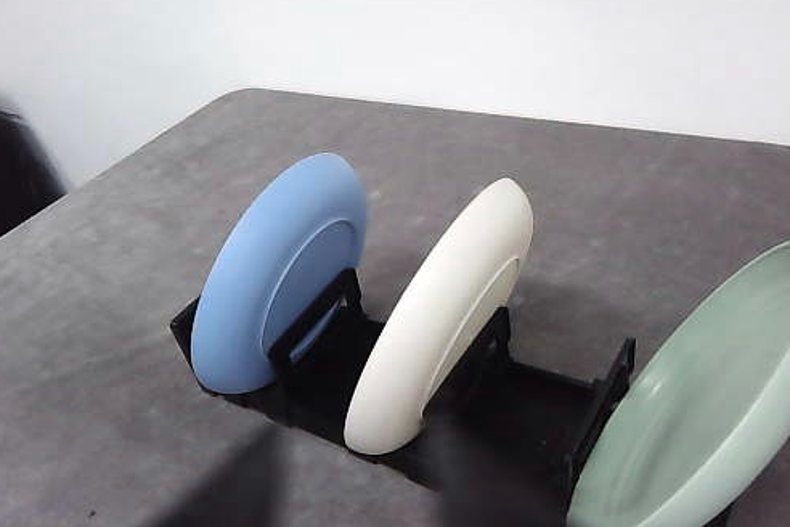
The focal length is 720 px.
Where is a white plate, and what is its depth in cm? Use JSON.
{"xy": [466, 278], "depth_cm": 39.5}
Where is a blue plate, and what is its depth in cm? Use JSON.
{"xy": [299, 235], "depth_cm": 48.6}
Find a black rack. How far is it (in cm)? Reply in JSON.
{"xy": [538, 416], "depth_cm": 51.2}
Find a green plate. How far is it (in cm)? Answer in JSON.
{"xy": [728, 388], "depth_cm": 41.9}
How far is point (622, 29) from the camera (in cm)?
73.1
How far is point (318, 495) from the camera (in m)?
0.507
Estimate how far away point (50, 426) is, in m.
0.630
